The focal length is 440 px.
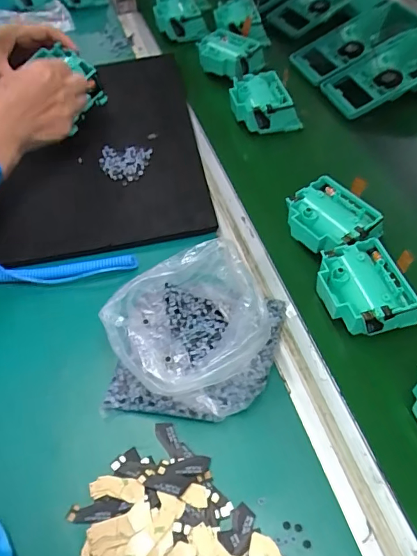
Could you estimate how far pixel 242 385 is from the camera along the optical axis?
1.119ft

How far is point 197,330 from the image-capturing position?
38.3 cm

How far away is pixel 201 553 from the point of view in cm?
28.0

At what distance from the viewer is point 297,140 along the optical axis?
0.58 m

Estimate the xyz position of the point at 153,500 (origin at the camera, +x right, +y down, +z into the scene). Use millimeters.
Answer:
(-37, 151, 301)

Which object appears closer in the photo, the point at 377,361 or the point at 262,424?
the point at 262,424

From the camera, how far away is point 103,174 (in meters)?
0.51

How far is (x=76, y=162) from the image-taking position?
1.705ft

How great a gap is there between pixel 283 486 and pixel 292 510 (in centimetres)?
1.6

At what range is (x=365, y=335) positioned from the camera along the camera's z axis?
0.38 m

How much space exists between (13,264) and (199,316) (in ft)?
0.64

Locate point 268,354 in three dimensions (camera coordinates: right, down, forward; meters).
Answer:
(0.049, 0.062, 0.360)

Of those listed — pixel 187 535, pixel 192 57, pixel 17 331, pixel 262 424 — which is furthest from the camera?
pixel 192 57

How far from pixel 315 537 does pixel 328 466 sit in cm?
4.6

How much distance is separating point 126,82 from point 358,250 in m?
0.44

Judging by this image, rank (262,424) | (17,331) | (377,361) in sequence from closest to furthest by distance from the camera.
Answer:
(262,424) < (377,361) < (17,331)

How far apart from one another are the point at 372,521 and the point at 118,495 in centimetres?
17.2

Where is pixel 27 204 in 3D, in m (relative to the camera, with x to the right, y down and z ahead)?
(-0.195, -0.079, 0.475)

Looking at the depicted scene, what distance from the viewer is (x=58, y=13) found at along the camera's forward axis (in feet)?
2.65

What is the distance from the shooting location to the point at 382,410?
35.3 centimetres

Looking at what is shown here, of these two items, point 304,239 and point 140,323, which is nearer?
point 140,323

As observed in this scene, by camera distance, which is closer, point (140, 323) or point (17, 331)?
point (140, 323)
